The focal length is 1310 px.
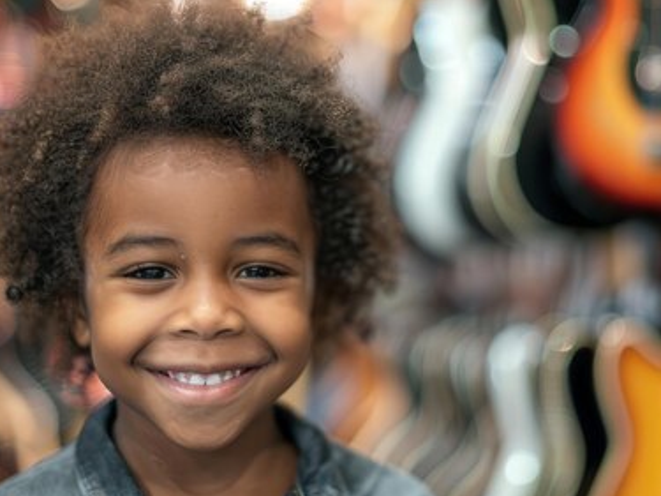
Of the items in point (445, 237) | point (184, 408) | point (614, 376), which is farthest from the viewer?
point (445, 237)

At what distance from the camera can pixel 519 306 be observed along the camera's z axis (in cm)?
363

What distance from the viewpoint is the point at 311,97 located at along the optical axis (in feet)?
4.37

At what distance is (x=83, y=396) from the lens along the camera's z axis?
1.56 meters

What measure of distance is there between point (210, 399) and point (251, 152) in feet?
0.79

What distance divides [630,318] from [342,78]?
2.95 ft

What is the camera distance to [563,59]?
225 centimetres

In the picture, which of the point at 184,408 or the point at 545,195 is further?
the point at 545,195

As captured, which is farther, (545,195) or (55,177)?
(545,195)

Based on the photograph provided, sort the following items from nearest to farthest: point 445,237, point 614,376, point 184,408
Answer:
point 184,408 < point 614,376 < point 445,237

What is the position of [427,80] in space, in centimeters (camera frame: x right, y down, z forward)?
(21, -36, 281)

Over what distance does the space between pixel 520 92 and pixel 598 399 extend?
549mm

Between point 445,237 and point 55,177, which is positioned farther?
point 445,237

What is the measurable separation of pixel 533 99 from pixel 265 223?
108cm

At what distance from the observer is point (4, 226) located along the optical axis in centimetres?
142

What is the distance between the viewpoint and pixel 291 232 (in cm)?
130

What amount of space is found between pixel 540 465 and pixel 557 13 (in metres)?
0.77

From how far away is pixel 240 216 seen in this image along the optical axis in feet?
4.10

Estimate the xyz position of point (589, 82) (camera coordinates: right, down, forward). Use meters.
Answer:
(0.43, -0.28, 2.19)

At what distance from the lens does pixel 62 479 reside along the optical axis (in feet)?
4.43

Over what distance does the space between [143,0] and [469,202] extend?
1087 millimetres

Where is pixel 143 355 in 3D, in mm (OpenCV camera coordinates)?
(-177, 102, 1251)

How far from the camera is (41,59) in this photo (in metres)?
1.48
